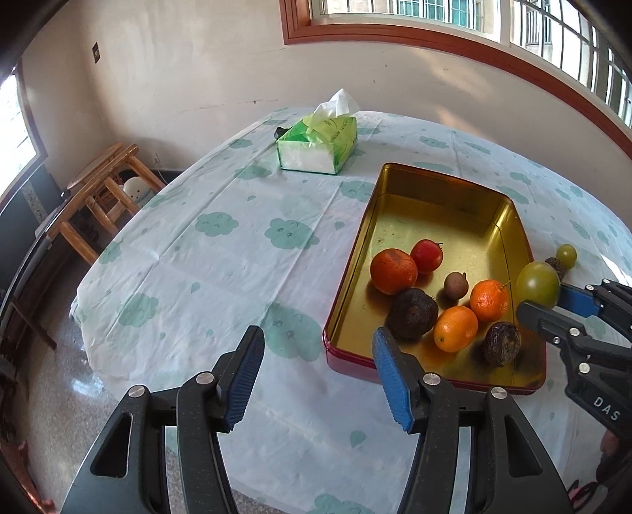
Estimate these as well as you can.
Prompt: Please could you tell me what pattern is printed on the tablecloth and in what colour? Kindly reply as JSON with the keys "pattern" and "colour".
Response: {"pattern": "clouds and drops", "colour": "pale green"}

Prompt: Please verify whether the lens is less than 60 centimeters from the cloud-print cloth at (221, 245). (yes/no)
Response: yes

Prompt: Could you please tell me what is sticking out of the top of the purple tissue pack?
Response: A white tissue; the pack is green.

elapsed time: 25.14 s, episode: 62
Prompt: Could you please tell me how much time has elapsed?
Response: The elapsed time is 25.14 s.

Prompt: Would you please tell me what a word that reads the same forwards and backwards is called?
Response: A word that reads the same in both directions is called a palindrome.

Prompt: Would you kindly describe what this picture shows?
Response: Black gripper jaws with blue pads reach over a cloth-covered table holding a gold-coloured tray of assorted fruit and a pack of tissues, in a room with barred windows.

